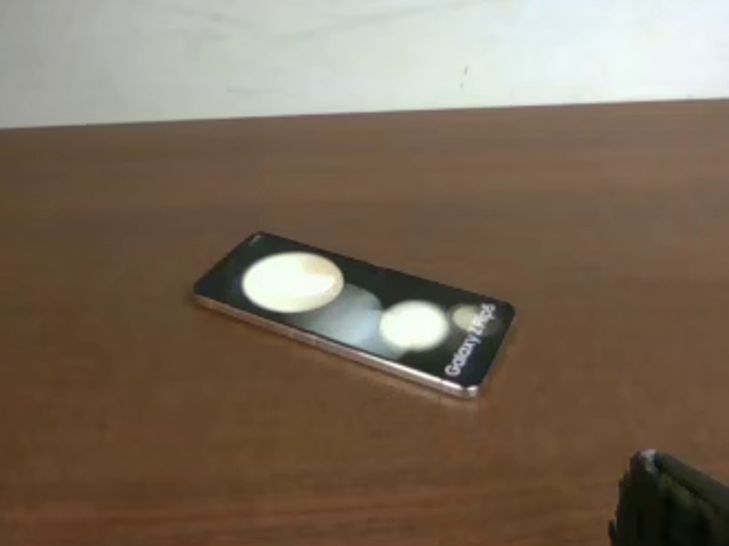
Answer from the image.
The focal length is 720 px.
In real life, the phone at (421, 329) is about 167 mm long.
